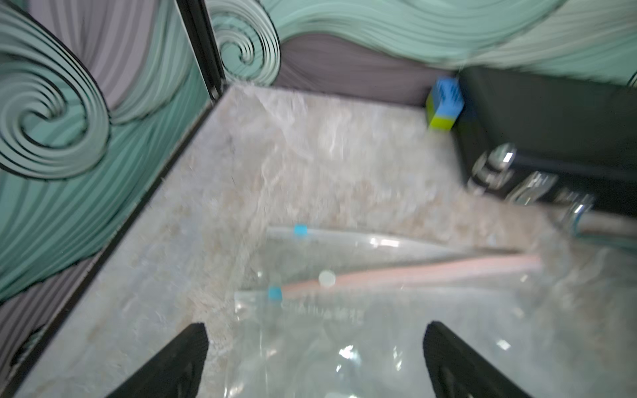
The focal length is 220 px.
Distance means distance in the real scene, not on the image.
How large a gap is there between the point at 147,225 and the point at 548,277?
439 mm

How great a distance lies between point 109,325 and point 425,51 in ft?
1.696

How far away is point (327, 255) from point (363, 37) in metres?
0.335

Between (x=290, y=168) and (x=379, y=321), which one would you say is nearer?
(x=379, y=321)

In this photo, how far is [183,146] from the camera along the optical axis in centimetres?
34.9

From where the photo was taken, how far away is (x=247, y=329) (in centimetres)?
20.0

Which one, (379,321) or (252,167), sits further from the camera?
(252,167)

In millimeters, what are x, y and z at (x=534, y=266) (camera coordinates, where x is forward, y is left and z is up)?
(236, -235, -63)

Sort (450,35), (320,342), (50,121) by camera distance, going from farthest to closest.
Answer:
1. (450,35)
2. (50,121)
3. (320,342)

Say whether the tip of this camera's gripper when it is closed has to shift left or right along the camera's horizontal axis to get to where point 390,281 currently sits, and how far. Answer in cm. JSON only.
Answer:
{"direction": "right", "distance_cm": 7.6}

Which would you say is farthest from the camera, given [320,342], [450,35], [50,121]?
[450,35]

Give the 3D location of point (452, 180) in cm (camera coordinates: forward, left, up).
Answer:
(29.9, -18.5, 2.9)

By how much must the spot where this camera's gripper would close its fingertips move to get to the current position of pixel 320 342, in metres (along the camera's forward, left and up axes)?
(0.099, -0.005, -0.063)

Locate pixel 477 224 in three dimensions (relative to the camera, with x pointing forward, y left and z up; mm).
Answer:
(264, -193, -23)

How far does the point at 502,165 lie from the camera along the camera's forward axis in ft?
0.801

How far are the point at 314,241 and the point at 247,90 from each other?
0.312m

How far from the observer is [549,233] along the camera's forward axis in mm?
259

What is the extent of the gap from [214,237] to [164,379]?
0.636ft

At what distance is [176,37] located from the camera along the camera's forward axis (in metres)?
0.348

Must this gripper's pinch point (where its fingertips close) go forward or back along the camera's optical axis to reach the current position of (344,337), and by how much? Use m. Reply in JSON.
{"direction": "forward", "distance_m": 0.102}

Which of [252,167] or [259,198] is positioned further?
[252,167]

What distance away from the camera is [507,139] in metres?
0.249

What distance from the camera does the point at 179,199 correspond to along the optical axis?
0.908ft

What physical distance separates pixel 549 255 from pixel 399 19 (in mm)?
351

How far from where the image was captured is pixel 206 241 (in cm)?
24.6

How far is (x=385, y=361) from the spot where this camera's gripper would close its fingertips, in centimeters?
13.3

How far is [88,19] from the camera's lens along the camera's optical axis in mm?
231
